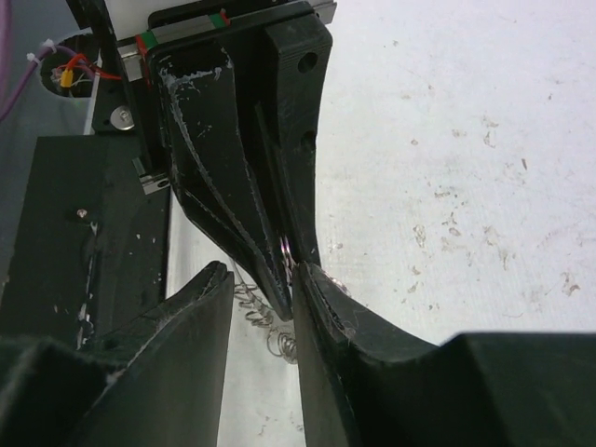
Operator: how much further is the spot at pixel (421,23) than the spot at pixel (225,234) from the cam
Robot: 301 mm
Operator: how much further is the spot at pixel (492,46) than the spot at pixel (74,128) from the cam
Robot: 86 mm
Operator: Judging from the image, how far is the spot at pixel (225,234) from the spot at pixel (430,32)?
Robot: 419 mm
